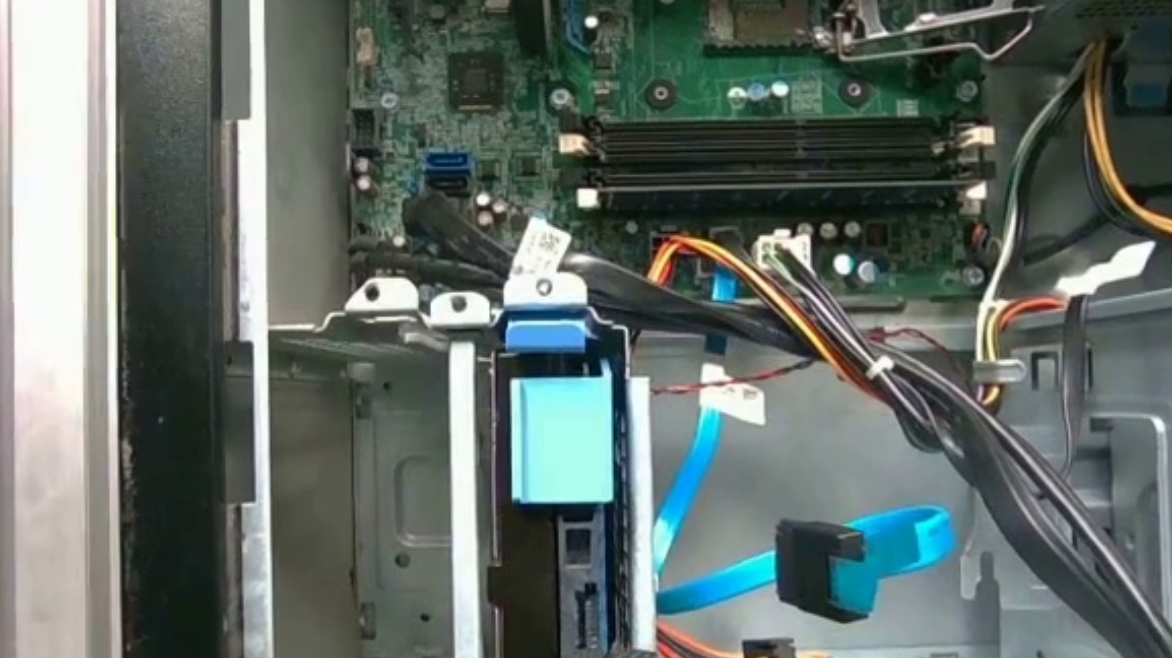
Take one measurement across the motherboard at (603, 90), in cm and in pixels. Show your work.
True span: about 24.3 cm
Edge pixels: (350, 90), (982, 90)
Apparent span = 982 - 350 = 632 px
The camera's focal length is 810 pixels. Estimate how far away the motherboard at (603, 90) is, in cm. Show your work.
Depth = focal length * true span / apparent span = 810 * 24.3 / 632 = 31.1 cm
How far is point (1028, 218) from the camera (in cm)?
30.7
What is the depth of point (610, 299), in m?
0.246
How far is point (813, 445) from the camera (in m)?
0.325
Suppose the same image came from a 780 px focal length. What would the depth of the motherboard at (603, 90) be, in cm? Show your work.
Depth = focal length * true span / apparent span = 780 * 24.3 / 632 = 30.0 cm
